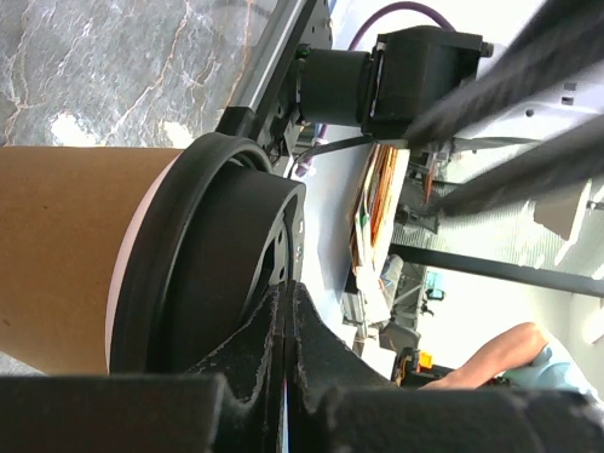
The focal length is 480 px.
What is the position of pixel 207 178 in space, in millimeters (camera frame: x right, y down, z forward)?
(-21, -11, 107)

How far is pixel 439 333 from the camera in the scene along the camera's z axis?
4337 mm

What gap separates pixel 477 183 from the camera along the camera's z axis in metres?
0.087

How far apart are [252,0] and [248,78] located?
0.052m

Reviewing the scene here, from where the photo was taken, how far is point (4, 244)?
0.373 ft

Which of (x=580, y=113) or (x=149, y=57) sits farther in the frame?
(x=580, y=113)

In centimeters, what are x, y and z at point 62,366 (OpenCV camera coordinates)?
(-5.8, 3.4, 11.2)

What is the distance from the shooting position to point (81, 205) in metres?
0.108

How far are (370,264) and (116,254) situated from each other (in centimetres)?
68.2

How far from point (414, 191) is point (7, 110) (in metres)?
4.152

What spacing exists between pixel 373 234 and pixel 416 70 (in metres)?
0.426

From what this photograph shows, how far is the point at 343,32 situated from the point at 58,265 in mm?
524

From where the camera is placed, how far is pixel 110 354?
0.315ft

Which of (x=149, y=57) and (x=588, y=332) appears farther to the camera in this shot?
(x=588, y=332)

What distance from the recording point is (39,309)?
10.8 cm

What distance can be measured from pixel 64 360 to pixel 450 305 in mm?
4487

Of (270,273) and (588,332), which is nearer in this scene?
(270,273)

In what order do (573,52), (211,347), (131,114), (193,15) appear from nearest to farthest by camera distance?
(573,52) < (211,347) < (131,114) < (193,15)

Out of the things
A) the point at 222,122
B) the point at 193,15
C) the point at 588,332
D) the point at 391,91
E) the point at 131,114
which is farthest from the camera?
the point at 588,332

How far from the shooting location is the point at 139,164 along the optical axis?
11.4 cm

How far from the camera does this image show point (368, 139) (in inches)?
15.72

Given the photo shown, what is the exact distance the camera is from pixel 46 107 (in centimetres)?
17.9

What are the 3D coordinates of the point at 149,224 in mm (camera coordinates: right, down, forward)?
(-32, 0, 97)
